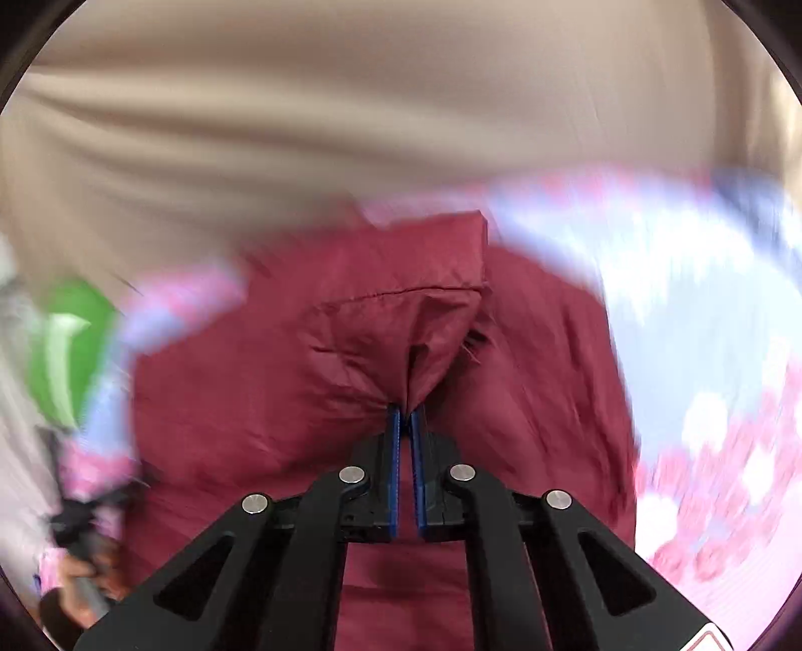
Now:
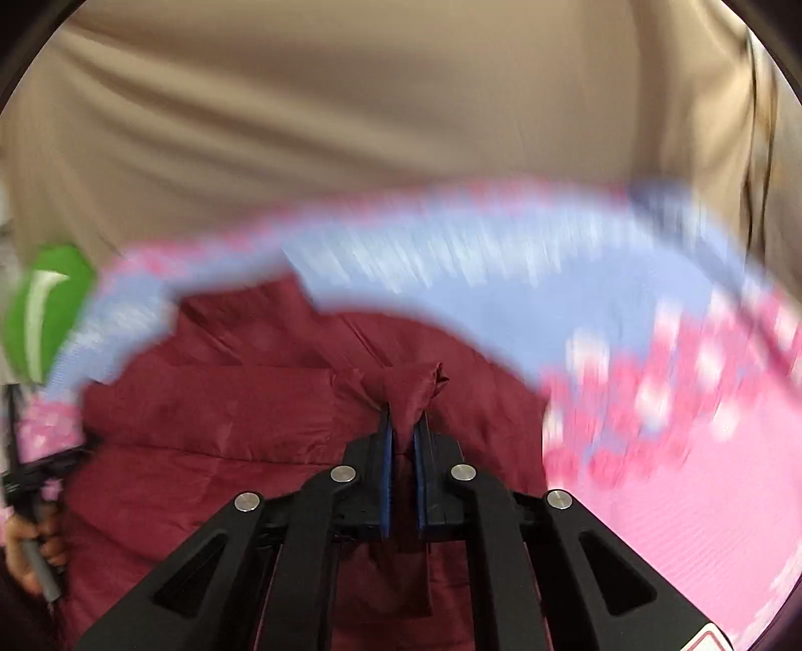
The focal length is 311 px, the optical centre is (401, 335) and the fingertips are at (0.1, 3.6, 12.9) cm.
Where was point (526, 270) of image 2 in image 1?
[628, 301]
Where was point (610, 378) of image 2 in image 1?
[725, 450]
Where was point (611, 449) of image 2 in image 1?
[718, 536]
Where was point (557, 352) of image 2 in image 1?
[678, 424]
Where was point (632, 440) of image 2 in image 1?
[736, 520]
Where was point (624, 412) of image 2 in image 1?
[734, 490]
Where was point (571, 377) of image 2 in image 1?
[689, 454]
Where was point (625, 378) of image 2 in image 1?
[738, 447]
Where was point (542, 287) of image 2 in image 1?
[649, 326]
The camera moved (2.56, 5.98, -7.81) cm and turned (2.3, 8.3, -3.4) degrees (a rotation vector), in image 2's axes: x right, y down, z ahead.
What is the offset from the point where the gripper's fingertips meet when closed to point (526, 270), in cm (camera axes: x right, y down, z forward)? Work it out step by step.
Match in image 1: (628, 301)
Lens distortion: noticeable, but triangulation still works here
Corrected for the turn = (628, 301) rotated by (-2.3, -8.3, 3.4) degrees = (566, 327)
Shift in y = 327 - 270 = 57 px
Pixels from centre = 327 - 335 = -8 px
Depth = (focal length × move down - pixels from centre × move ahead) / shift = (311 × 5.98 - (-8) × (-7.81)) / 57 = (1859.78 - 62.48) / 57 = 1797.3 / 57 = 31.5 cm
Right of the camera ≈ 13.7 cm
Down from the camera ≈ -7.2 cm
From the fingertips = (right, down, depth) - fingertips = (13.7, -7.2, 31.5) - (0.1, 3.6, 12.9) = (13.6, -10.8, 18.6) cm
Is that point where the fingertips would close? no
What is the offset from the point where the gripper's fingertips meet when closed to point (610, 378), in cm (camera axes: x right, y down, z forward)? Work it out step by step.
Match in image 1: (725, 450)
Lens distortion: too large to triangulate
Estimated depth ≈ 21.7 cm
Right of the camera ≈ 17.6 cm
Down from the camera ≈ 3.6 cm
From the fingertips = (right, down, depth) - fingertips = (17.6, 3.6, 21.7) - (0.1, 3.6, 12.9) = (17.5, 0.0, 8.8) cm
Is that point where the fingertips would close? no
